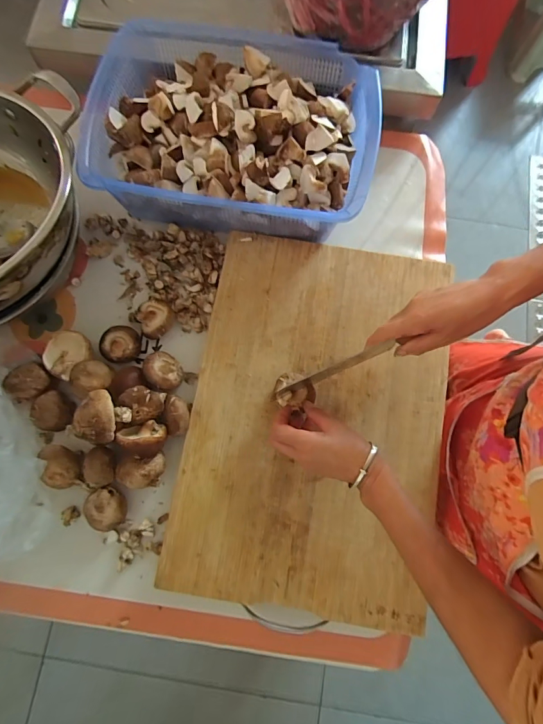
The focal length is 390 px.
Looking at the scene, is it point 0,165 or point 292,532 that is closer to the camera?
point 292,532

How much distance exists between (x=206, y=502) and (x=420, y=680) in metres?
1.11

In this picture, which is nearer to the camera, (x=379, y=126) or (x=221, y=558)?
(x=221, y=558)

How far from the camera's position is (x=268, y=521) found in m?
0.49

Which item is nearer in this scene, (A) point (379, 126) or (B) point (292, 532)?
(B) point (292, 532)

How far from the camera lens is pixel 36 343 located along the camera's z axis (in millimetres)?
546

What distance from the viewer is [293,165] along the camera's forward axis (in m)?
0.52

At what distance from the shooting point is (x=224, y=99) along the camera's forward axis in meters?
0.51

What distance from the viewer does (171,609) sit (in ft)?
1.61

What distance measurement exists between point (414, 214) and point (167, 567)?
0.61m

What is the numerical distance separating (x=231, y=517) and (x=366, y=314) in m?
0.33

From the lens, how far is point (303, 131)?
1.683ft

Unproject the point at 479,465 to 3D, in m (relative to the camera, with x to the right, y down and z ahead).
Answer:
(0.215, 0.107, 0.406)

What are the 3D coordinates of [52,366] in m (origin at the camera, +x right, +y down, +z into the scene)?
(-0.281, 0.005, 0.505)

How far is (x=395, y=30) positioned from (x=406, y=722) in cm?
159.8

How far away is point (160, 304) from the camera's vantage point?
0.55m

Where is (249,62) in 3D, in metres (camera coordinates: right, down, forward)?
(-0.031, -0.427, 0.559)

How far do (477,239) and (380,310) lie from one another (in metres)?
1.06

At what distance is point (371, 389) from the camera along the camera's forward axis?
53.2 centimetres

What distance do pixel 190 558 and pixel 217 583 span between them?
0.04 metres

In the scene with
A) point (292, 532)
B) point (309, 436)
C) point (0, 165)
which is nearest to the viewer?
point (309, 436)

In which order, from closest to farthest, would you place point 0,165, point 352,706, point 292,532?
point 292,532 < point 0,165 < point 352,706

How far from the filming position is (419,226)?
0.60 m
